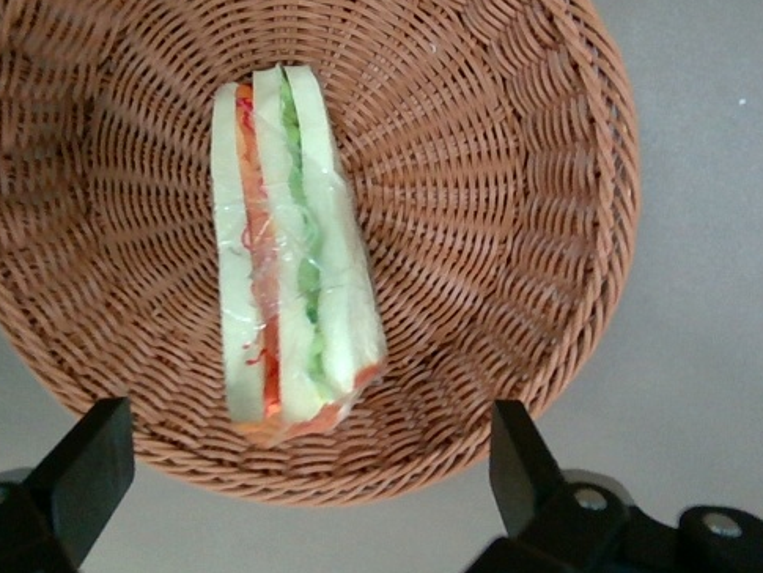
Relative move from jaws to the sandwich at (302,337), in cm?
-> left: 0.7 cm, up: 0.4 cm, forward: 4.1 cm
